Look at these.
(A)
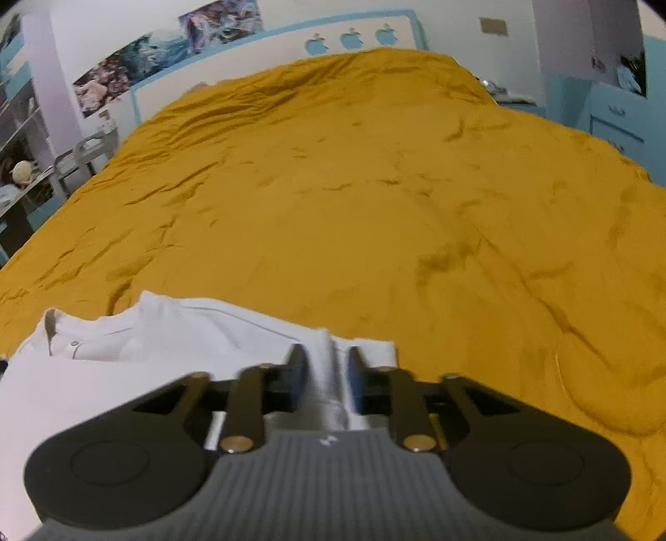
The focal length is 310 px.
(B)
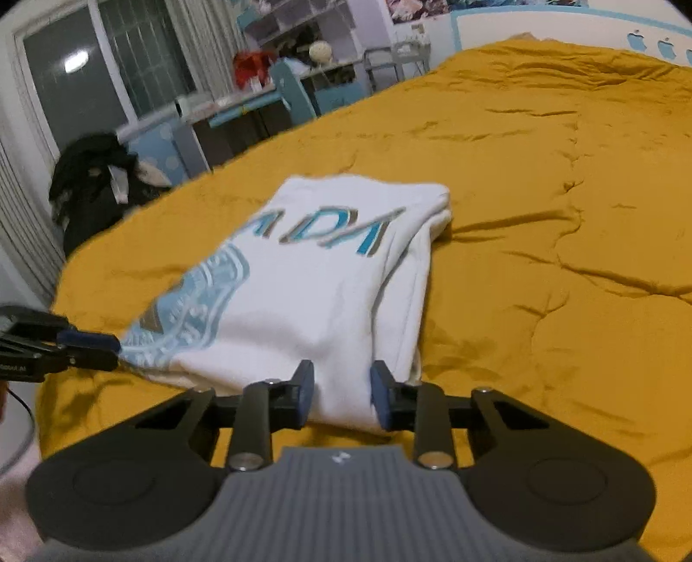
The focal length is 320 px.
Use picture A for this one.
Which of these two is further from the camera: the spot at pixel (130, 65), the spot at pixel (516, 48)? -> The spot at pixel (130, 65), by depth.
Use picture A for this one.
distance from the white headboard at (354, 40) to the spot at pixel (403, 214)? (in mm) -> About 1462 mm, straight-line.
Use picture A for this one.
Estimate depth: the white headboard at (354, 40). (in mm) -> Around 1189 mm.
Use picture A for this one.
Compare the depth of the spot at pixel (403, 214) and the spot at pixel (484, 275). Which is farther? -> My answer is the spot at pixel (403, 214).
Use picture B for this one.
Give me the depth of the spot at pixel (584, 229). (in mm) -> Somewhere near 240 mm.
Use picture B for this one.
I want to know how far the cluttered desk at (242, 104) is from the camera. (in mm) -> Depth: 2002 mm.
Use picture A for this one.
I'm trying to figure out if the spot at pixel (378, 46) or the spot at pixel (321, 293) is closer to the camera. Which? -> The spot at pixel (321, 293), I think.
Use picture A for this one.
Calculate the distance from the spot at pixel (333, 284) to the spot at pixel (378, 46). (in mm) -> I'd say 1532 mm.
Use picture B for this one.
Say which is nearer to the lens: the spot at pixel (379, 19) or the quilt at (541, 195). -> Pretty sure it's the quilt at (541, 195).
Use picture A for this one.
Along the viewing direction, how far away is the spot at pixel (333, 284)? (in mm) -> It's roughly 212 mm from the lens.
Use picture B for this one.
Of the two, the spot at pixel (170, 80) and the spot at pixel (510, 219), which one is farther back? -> The spot at pixel (170, 80) is more distant.
